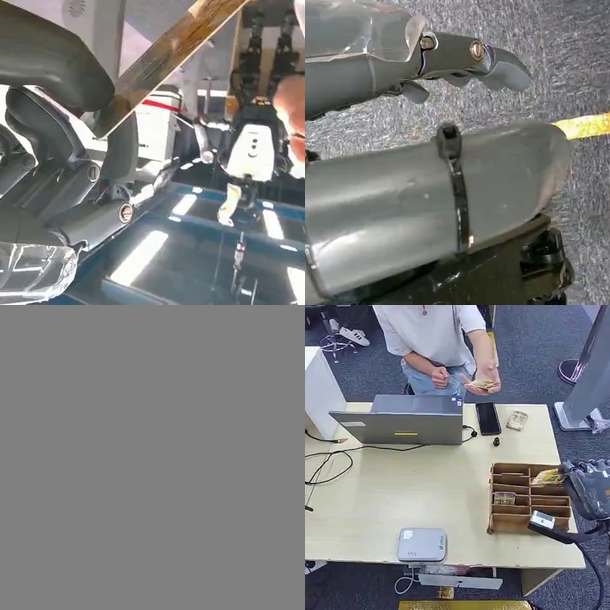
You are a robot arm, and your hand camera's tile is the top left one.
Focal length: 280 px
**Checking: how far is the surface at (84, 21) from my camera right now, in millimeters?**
The surface at (84, 21) sits about 1227 millimeters away.

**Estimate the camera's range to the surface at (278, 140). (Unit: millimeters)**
Maybe 1961 millimeters.

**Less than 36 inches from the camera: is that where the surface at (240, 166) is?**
no

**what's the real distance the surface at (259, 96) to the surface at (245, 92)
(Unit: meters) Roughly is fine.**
That's roughly 0.11 meters.

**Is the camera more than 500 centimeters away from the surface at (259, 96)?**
no

